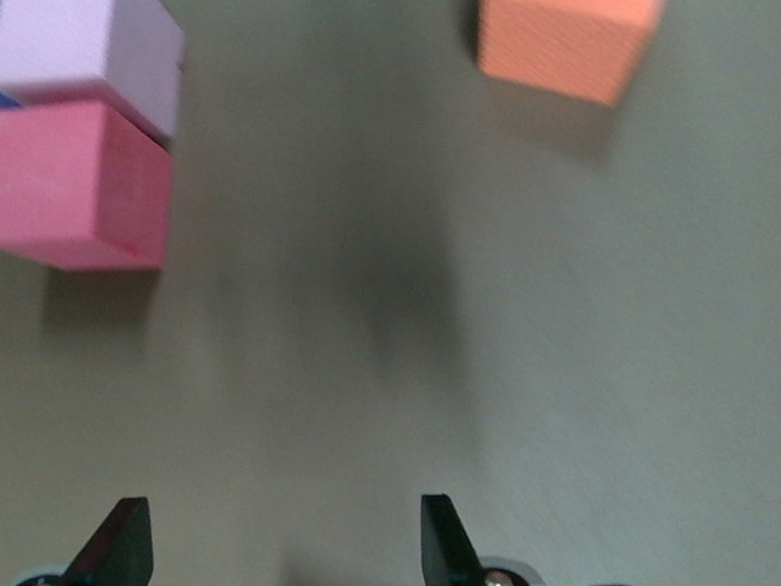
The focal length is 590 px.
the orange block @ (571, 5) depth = 20.9 cm
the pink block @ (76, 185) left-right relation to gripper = Left
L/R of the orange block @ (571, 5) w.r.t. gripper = Right
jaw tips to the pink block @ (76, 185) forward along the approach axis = 9.0 cm
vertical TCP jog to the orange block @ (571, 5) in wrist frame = 16.0 cm up
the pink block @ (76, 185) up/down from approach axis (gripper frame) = 9.8 cm up
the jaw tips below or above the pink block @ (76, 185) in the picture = Below
